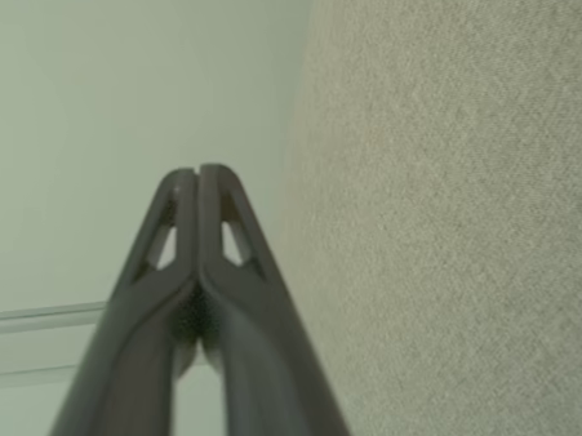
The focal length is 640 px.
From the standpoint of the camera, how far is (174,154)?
979mm

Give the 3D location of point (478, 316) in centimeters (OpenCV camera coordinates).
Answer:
(6.7, 3.5, 25.3)

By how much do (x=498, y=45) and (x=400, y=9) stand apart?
73 mm

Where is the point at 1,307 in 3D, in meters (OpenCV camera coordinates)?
(-0.551, 0.176, 1.179)

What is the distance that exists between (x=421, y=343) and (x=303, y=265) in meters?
0.18

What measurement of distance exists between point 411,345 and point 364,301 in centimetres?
5.6

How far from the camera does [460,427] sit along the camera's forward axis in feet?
0.92

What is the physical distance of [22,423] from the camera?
1154 mm

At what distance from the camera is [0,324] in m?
1.20

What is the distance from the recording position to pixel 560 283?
8.15 inches

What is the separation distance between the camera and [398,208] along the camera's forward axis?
0.30 metres

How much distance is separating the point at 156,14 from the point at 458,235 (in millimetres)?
627

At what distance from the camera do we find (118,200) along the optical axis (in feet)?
3.41

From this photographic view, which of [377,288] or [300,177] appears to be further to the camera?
[300,177]

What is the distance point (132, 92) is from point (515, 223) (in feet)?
2.40

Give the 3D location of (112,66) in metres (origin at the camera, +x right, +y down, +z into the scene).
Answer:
(-0.240, -0.206, 0.826)

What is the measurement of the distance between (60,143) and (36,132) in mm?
41

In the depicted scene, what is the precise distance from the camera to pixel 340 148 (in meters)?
0.38

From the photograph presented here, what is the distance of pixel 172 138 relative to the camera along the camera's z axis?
96.1cm
